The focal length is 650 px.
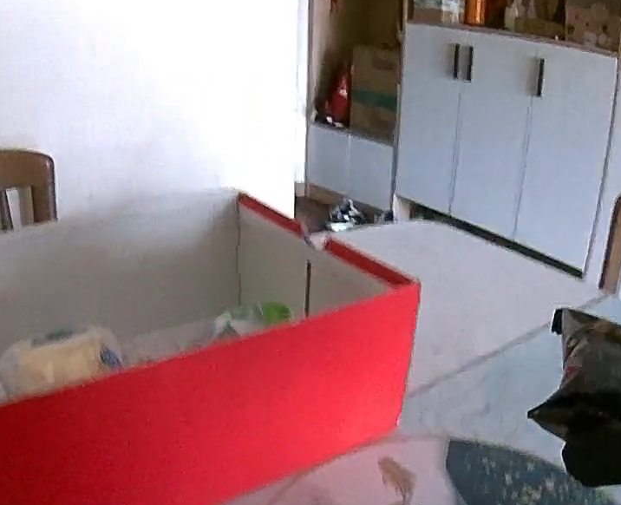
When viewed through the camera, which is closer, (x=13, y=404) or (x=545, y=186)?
(x=13, y=404)

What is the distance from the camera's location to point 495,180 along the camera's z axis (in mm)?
2549

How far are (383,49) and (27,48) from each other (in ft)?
6.849

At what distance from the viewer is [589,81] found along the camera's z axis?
2.119 metres

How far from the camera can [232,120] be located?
55.38 inches

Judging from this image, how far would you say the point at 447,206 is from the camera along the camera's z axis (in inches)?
109.35

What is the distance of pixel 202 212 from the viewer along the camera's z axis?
1.682 feet

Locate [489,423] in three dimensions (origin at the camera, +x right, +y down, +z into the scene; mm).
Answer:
(128, 116, 434)

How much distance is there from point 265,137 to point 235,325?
1.100 metres

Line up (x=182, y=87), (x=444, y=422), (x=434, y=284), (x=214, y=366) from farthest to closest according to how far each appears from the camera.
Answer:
1. (x=182, y=87)
2. (x=434, y=284)
3. (x=444, y=422)
4. (x=214, y=366)

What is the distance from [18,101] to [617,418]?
1.150 m

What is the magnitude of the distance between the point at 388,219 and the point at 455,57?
0.832 m

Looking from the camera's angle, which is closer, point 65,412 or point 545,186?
point 65,412

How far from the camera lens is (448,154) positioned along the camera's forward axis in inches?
106.41

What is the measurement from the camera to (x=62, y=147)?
117.3cm

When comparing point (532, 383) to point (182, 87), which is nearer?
point (532, 383)

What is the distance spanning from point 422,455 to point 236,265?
0.234 metres

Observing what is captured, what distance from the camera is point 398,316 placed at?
37.2 cm

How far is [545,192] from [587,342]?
2327mm

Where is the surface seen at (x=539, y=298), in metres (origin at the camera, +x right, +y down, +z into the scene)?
(0.235, 0.041, 0.639)

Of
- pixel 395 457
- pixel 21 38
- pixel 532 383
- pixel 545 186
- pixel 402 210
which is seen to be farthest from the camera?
pixel 402 210

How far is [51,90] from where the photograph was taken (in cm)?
112.5

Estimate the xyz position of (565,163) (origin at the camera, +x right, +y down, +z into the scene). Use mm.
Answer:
(943, -354, 2269)
